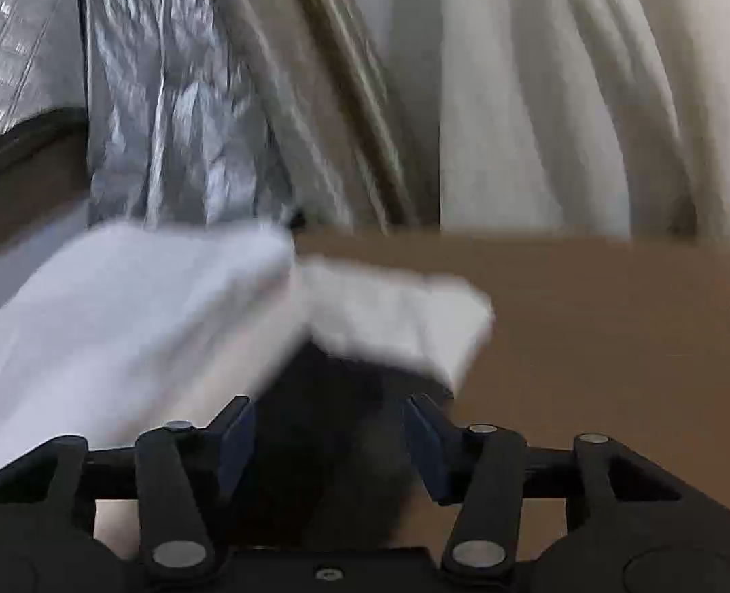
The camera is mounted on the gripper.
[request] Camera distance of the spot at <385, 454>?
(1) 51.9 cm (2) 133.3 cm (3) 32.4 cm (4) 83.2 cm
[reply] (3)
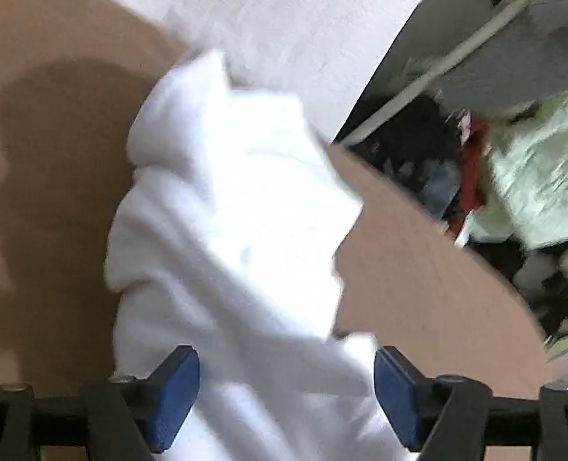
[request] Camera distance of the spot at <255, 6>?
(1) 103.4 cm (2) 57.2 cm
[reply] (2)
